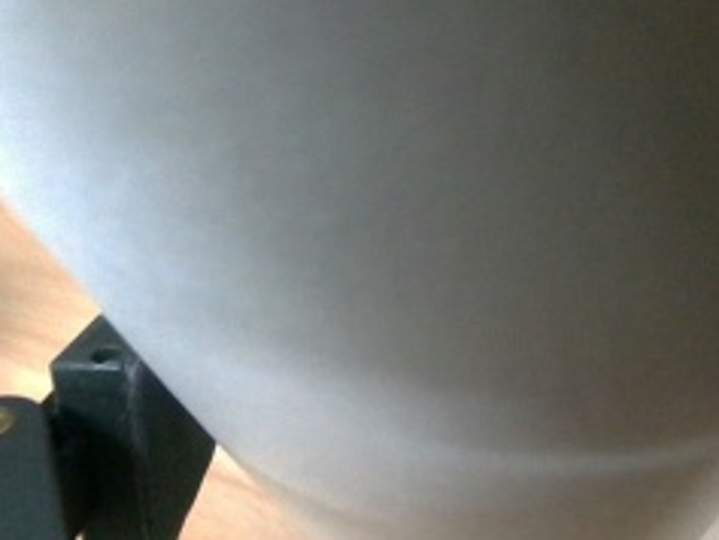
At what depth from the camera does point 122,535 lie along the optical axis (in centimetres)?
7.8

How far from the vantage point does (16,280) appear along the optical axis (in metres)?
0.183

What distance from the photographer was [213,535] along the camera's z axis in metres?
0.132

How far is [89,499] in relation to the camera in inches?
2.98

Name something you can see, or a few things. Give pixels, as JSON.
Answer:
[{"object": "cup", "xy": [480, 195]}]

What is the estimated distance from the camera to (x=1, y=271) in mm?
187

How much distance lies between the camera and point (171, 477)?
0.268ft

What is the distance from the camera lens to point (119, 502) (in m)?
0.077
